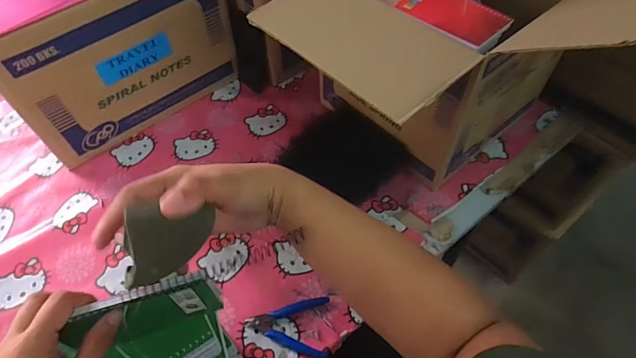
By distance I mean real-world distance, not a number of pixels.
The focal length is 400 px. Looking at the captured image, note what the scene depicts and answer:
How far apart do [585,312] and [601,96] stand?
78.9 cm

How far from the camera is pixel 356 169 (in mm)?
704

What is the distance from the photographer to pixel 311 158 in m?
0.70

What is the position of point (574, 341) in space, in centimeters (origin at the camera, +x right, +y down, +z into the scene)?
(75.2, 47.7, 124.1)

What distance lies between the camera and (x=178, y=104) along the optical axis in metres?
0.84

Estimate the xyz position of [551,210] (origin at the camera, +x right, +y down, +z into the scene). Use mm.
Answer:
(535, 71, 957)

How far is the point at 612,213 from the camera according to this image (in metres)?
1.09

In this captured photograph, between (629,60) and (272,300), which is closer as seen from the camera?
(272,300)

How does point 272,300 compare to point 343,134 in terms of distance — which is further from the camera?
point 343,134

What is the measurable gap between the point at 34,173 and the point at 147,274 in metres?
0.64

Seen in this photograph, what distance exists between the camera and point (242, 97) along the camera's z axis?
0.85 metres

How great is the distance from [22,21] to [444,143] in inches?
25.24

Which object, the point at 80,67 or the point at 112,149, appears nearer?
the point at 80,67

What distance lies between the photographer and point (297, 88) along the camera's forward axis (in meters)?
0.86

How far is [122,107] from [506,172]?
71.2 centimetres

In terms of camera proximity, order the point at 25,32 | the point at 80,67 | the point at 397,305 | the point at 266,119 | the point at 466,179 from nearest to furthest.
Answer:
the point at 397,305, the point at 25,32, the point at 80,67, the point at 466,179, the point at 266,119

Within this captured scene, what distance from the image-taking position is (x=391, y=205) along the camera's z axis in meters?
0.69

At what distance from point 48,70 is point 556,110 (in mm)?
903

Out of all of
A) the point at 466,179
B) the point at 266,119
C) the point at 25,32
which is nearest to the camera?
the point at 25,32

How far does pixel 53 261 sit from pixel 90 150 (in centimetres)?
22.2

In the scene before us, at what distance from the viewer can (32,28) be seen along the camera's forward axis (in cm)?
54.6

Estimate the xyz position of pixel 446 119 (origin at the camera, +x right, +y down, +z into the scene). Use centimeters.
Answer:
(18.2, -8.5, 57.5)

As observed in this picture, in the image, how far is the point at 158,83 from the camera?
74.4 centimetres
